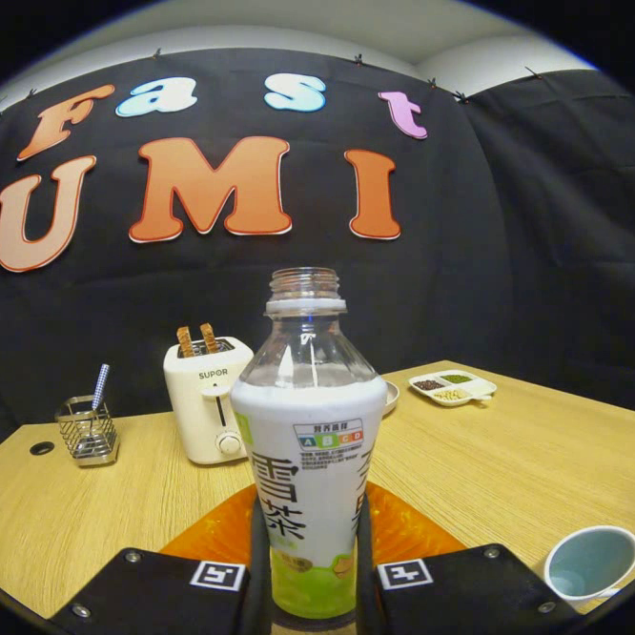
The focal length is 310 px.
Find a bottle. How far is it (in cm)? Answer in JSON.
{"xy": [310, 448], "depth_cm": 8.7}
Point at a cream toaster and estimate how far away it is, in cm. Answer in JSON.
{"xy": [205, 405], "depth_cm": 34.0}
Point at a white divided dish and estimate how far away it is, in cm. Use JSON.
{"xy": [454, 386], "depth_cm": 56.4}
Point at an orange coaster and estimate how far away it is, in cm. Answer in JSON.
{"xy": [405, 534], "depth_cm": 9.1}
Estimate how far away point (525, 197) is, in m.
0.846
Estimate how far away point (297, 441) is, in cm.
8.6
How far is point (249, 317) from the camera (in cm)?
61.8
